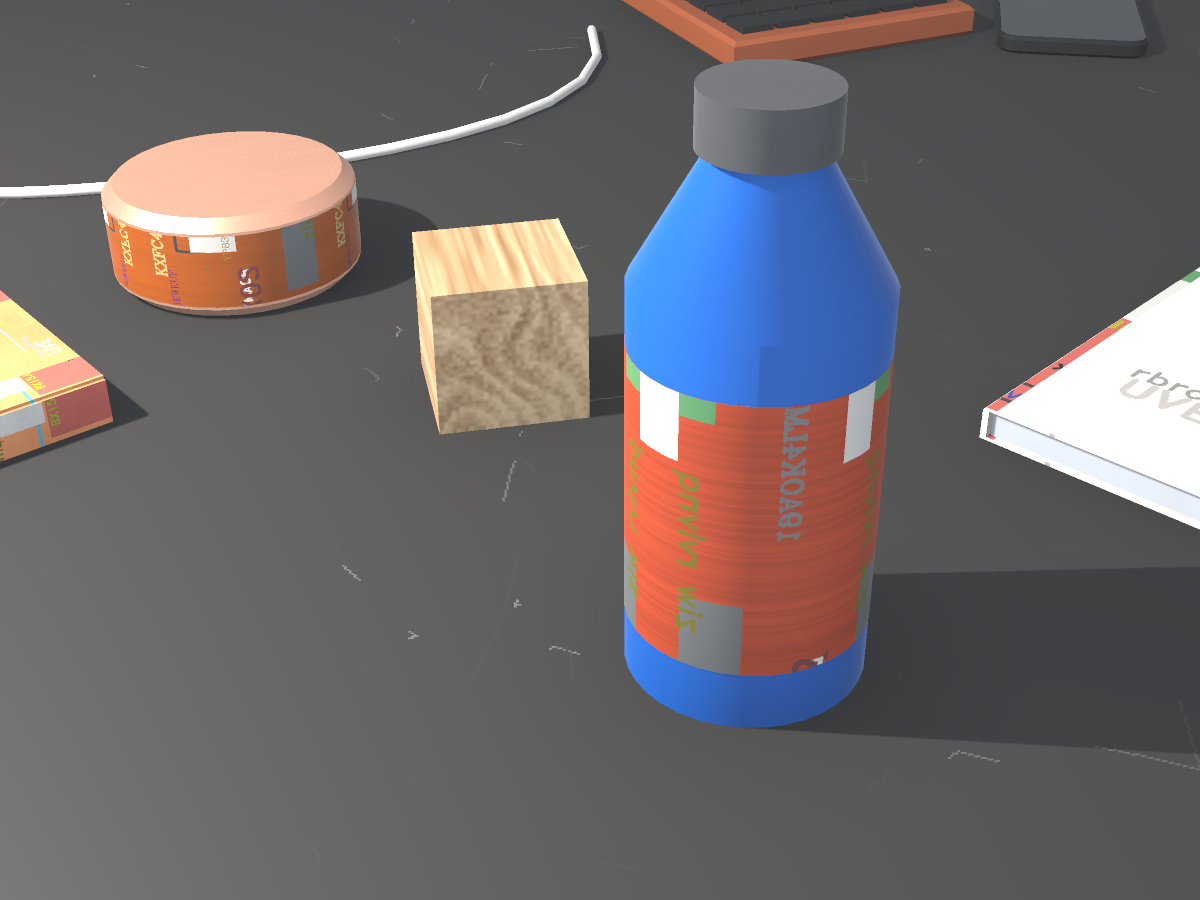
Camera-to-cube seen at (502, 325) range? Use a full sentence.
The cube seen at (502, 325) appears at a camera distance of 0.468 metres.
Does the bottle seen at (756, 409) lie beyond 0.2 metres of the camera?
yes
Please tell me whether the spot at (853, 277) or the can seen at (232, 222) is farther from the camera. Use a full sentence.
Between the can seen at (232, 222) and the spot at (853, 277), the one that lies farther from the camera is the can seen at (232, 222).
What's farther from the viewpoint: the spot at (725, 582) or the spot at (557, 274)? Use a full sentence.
As for the spot at (725, 582) and the spot at (557, 274), the farther away is the spot at (557, 274).
